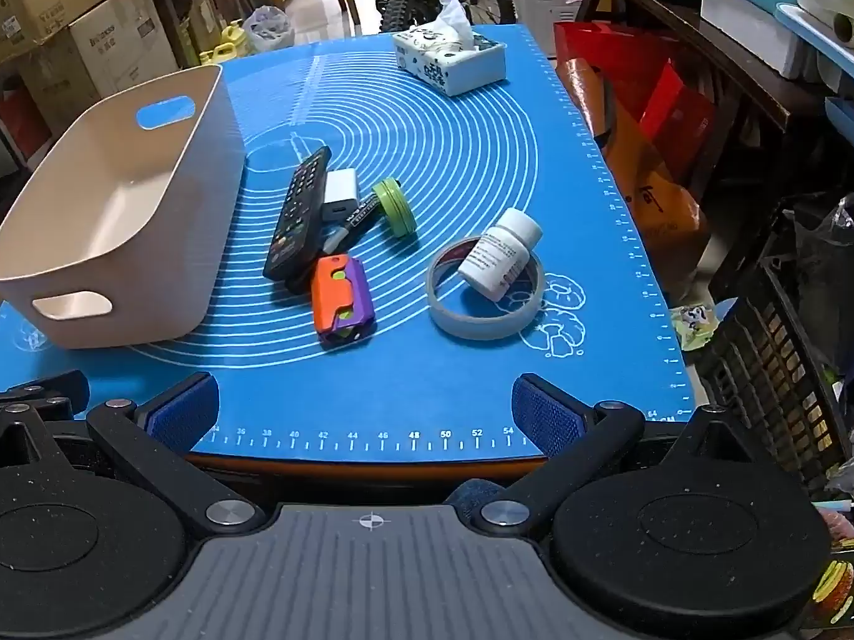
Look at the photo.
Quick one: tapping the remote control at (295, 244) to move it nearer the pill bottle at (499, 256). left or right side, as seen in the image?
Left.
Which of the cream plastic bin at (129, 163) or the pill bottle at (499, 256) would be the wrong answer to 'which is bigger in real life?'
The pill bottle.
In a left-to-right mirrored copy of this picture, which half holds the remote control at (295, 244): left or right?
Right.
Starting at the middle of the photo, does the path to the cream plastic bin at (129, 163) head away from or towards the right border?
Away from.
